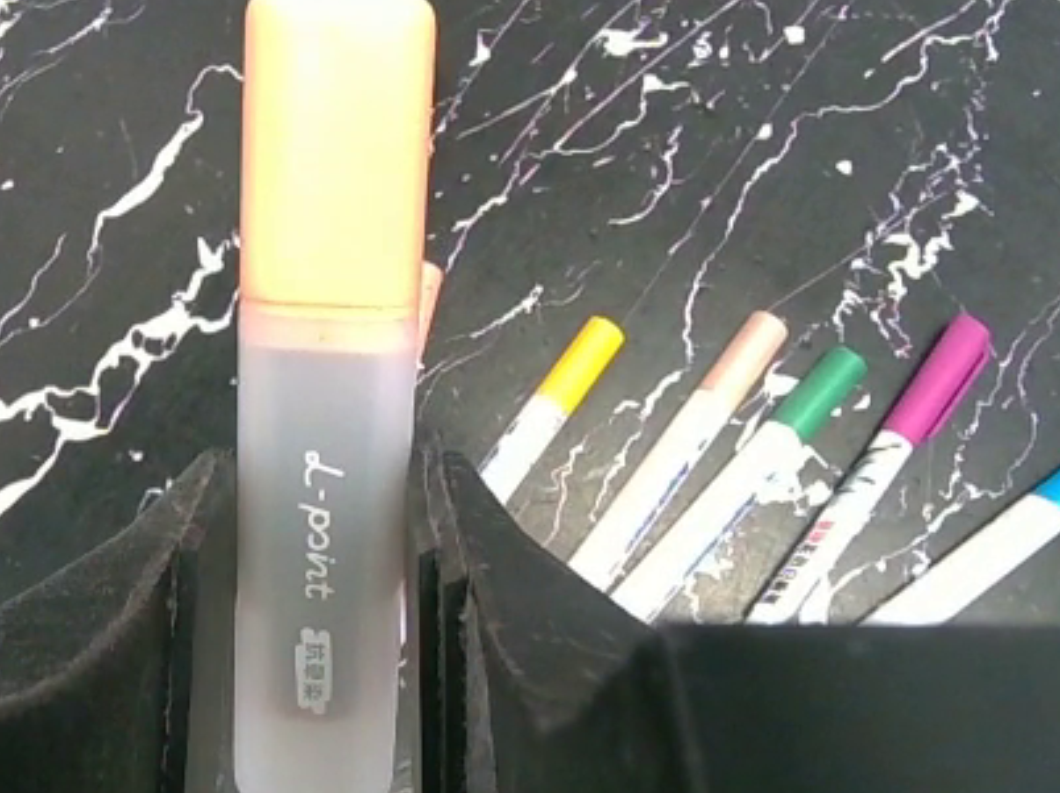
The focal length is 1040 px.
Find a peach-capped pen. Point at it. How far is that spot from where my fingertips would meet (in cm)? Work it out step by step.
Where the fingertips would meet: pixel (327, 469), depth: about 14.9 cm
Peach-capped pen: pixel (338, 85), depth: about 12.5 cm
Forward = object depth - fingertip depth = 12.5 - 14.9 = -2.4 cm
Right of the fingertips: about 0.3 cm
Down from the fingertips: about -4.9 cm
Distance = sqrt(forward^2 + right^2 + down^2) = sqrt((-2.4)^2 + 0.3^2 + (-4.9)^2) = 5.5 cm
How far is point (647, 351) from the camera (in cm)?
31.9
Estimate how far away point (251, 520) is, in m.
0.136
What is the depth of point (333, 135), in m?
0.126
